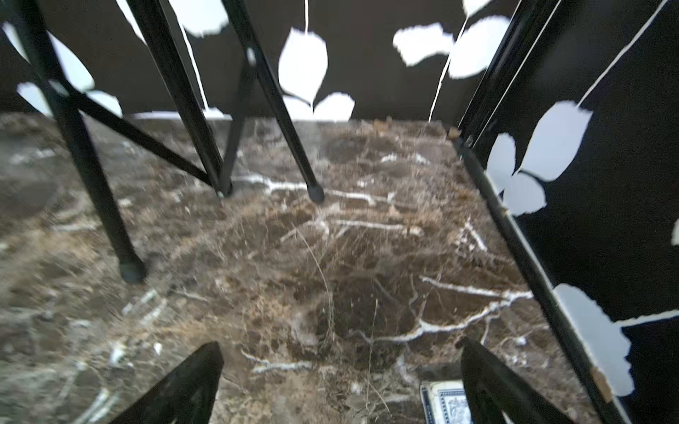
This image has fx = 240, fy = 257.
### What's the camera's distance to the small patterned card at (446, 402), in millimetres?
181 mm.

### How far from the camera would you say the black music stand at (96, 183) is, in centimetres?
17 cm.

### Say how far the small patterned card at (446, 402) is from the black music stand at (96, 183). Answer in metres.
0.30 m.

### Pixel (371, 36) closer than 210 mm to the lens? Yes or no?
No.

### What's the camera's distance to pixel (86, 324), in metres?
0.21 m.

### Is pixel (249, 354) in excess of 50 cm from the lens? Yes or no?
No.

